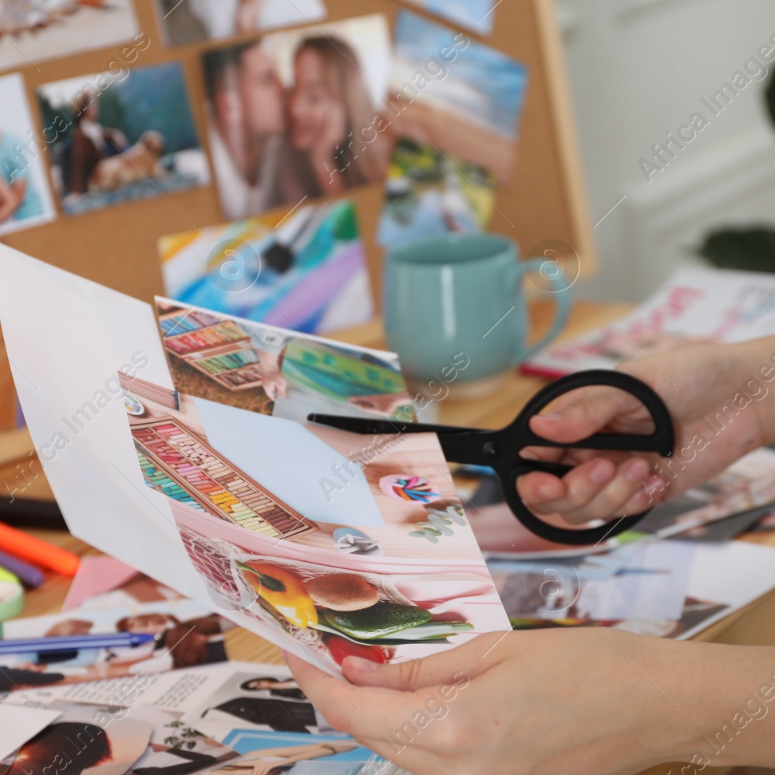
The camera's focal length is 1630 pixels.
(1) Does the black-handled scissors at (521, 436) or the teal ceramic mug at (464, 306) sit farther from the camera?
Solution: It's the teal ceramic mug.
(2) How wide is the black-handled scissors at (521, 436) where the fingers would close on it?
Solution: About 7.9 cm.
(3) From end to end, how long is the black-handled scissors at (521, 436)?
Solution: It comes to about 19.5 cm.
